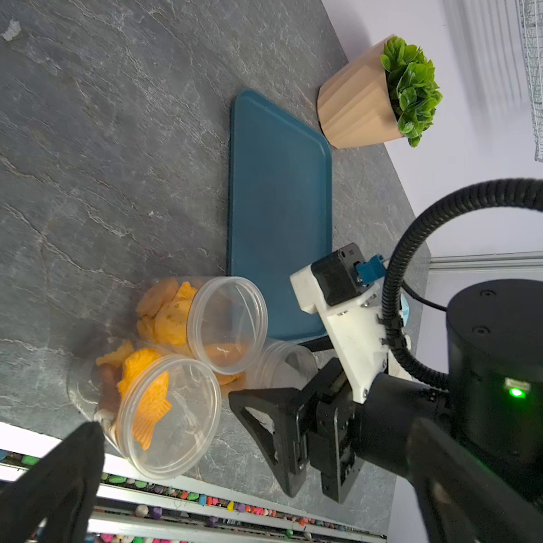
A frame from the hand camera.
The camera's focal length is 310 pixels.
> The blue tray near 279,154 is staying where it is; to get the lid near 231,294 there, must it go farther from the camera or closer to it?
Farther.
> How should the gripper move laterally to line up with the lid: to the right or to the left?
Left.
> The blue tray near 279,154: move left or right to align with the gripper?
Left.
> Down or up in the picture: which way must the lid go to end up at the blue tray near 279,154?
Up.
